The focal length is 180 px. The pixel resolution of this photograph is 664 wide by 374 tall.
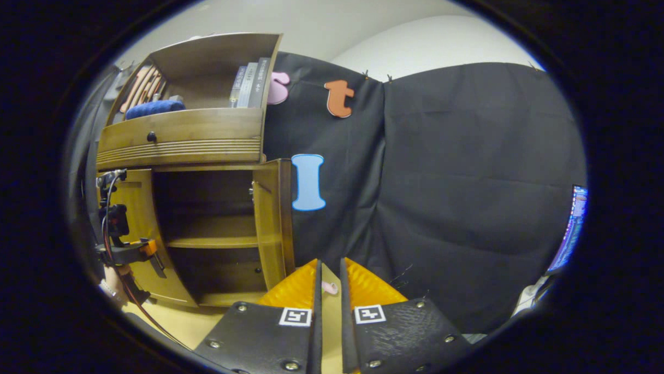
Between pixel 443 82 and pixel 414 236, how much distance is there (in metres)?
0.956

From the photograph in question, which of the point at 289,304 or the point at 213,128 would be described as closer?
the point at 289,304

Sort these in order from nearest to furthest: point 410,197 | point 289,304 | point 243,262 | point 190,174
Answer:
point 289,304 < point 190,174 < point 243,262 < point 410,197

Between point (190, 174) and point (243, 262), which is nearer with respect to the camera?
point (190, 174)

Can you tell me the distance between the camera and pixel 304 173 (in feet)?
2.763

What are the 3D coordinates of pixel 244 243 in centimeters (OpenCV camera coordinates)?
(-22.7, 16.6, 39.3)

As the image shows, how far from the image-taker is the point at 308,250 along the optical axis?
905 mm

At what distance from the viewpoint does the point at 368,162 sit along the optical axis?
3.283ft

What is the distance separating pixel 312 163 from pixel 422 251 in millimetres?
745

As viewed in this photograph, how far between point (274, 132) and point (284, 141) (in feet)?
0.240

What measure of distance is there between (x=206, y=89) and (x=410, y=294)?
1.613 metres

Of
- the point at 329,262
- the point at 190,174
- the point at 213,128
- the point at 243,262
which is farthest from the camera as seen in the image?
the point at 329,262

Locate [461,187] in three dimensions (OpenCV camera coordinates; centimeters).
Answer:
(55.2, 0.3, 59.7)

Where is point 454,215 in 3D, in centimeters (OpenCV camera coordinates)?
(52.8, 13.6, 61.4)

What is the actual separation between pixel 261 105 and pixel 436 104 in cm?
82.7

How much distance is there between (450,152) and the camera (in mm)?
651

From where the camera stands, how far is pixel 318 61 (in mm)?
833

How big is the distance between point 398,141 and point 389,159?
128 mm

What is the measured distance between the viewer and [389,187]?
37.76 inches

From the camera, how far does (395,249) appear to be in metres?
0.894

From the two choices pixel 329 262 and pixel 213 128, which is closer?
pixel 213 128

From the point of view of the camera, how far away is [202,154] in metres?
0.296

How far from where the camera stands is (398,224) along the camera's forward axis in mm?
886
